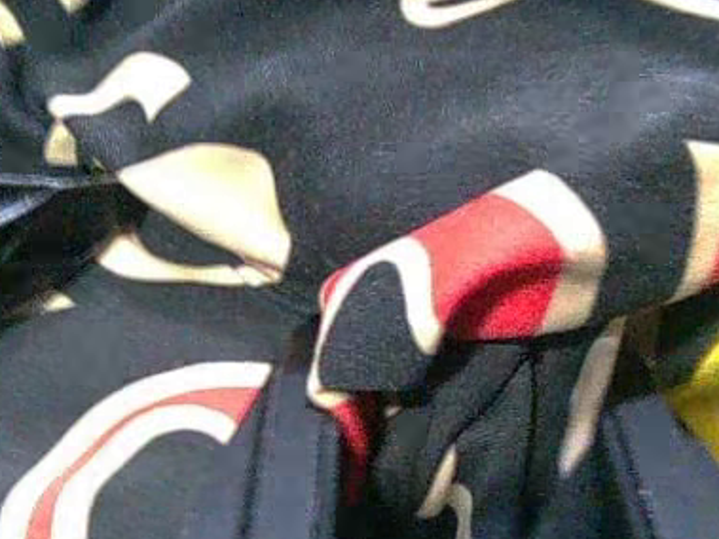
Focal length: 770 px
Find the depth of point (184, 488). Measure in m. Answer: It's roughly 0.100 meters from the lens.
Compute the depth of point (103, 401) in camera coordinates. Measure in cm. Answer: The depth is 11.3 centimeters.
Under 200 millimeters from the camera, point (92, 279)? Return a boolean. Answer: True
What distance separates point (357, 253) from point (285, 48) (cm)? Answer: Roughly 2.8 centimeters.
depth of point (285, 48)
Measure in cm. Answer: Roughly 9.7 centimeters.
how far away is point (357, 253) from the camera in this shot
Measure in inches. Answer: Estimated at 3.7 inches.
